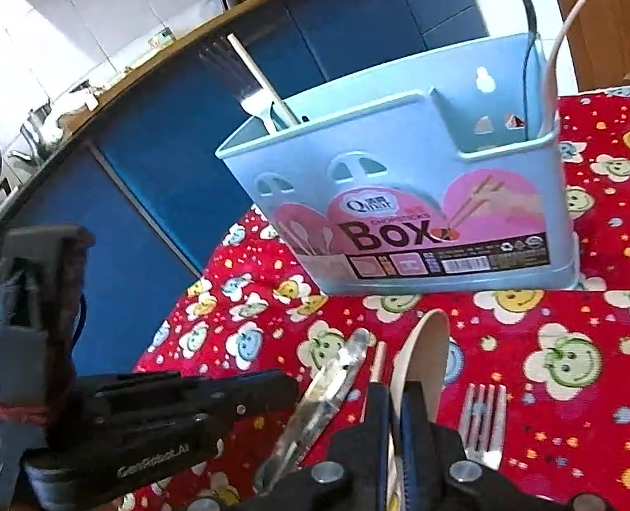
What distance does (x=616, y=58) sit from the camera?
89.2 cm

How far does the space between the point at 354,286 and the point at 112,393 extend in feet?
0.565

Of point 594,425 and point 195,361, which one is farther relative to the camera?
point 195,361

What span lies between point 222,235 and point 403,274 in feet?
1.822

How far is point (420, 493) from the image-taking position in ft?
0.226

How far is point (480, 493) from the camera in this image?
0.210ft

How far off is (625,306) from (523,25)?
1.353 meters

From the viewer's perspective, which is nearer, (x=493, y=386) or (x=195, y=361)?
(x=493, y=386)

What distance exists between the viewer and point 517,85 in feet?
0.596

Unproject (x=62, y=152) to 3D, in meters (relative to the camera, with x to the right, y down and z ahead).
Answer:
(-0.399, -0.165, 0.521)

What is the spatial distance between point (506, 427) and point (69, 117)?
2.180 ft

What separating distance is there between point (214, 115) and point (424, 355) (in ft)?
2.186

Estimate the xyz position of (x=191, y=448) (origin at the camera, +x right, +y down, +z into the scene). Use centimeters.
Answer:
(-5.2, 7.4, 14.0)

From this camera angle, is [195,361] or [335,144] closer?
[335,144]

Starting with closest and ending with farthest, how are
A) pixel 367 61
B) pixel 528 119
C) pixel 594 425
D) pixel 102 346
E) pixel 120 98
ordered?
pixel 594 425
pixel 528 119
pixel 120 98
pixel 102 346
pixel 367 61

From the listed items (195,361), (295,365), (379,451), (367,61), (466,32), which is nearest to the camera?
(379,451)

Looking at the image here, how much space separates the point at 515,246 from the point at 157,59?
2.063 feet

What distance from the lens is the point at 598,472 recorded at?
11.9 cm

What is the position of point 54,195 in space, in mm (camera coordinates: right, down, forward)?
(-422, -104, 541)

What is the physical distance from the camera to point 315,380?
0.795 ft

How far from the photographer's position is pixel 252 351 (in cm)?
29.2

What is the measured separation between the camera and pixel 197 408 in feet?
0.536

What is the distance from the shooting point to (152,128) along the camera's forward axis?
2.042 ft
